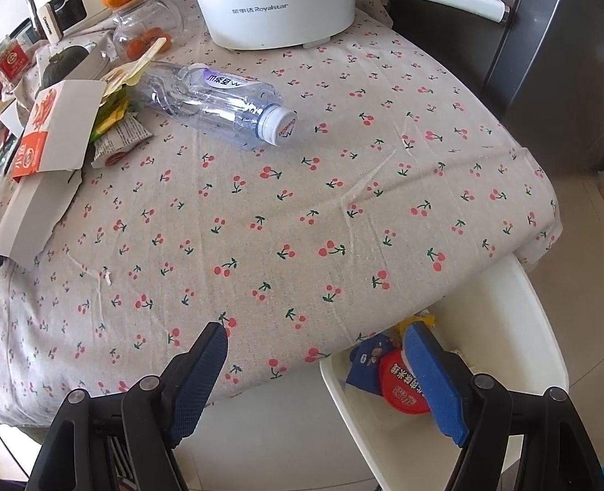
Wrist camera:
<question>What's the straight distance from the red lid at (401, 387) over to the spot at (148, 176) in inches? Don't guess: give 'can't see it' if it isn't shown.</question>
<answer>16.3 in</answer>
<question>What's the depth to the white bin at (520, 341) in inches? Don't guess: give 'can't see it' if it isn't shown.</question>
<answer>9.1 in</answer>
